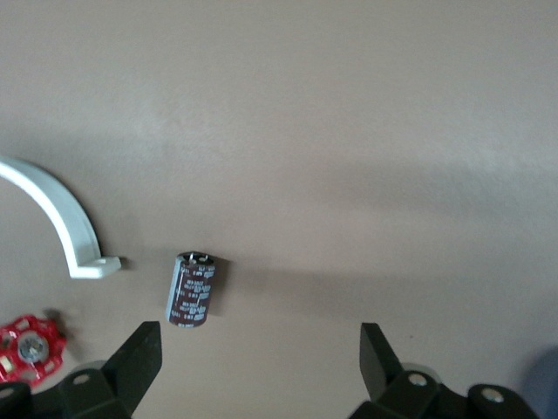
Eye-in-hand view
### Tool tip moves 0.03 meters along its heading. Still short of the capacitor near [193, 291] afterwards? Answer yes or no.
yes

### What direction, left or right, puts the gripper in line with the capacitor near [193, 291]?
left

